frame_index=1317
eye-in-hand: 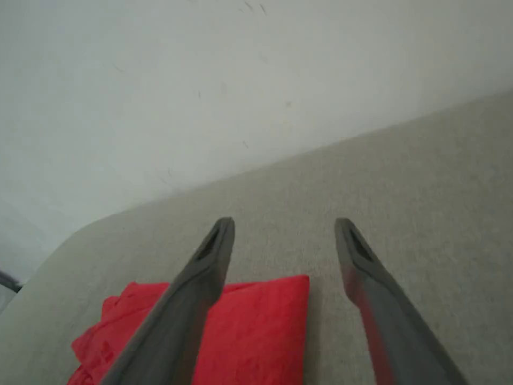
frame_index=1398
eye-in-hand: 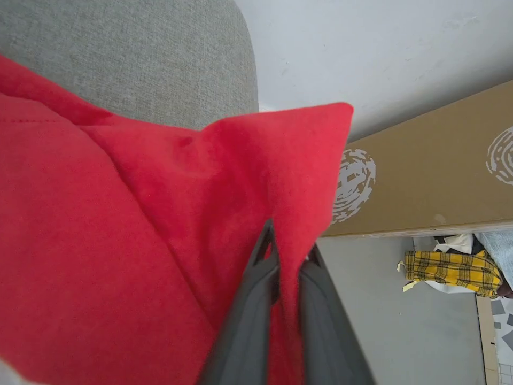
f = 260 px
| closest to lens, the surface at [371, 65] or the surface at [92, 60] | surface at [92, 60] |
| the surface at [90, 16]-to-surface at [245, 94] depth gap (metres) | 0.083 |
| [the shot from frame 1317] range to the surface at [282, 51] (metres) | 0.438 |
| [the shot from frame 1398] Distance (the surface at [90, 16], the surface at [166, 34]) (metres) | 0.051 |
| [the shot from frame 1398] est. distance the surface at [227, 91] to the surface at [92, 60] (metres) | 0.099 |
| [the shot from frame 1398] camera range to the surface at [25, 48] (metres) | 0.145 |
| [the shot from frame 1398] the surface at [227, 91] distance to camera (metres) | 0.231 |
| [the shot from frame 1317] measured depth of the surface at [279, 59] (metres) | 0.447 |
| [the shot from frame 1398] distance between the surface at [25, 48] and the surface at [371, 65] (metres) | 0.550 |
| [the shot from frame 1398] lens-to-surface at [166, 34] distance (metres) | 0.205 |
